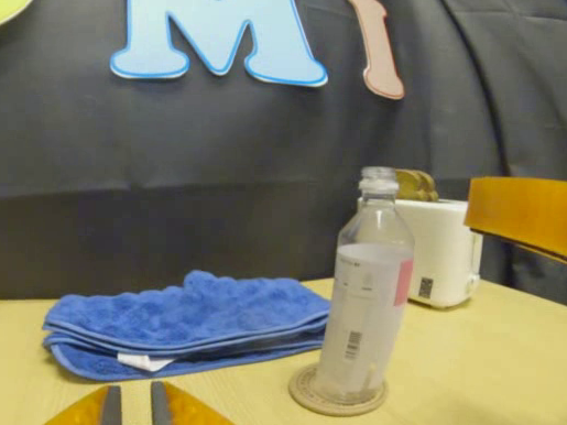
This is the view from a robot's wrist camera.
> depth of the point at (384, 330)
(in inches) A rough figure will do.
10
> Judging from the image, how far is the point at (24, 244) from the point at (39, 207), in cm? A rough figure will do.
7
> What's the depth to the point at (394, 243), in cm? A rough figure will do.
24
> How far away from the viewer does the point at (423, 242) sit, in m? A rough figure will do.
0.51
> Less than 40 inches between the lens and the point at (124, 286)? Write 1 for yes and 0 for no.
1
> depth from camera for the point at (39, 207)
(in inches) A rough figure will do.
16
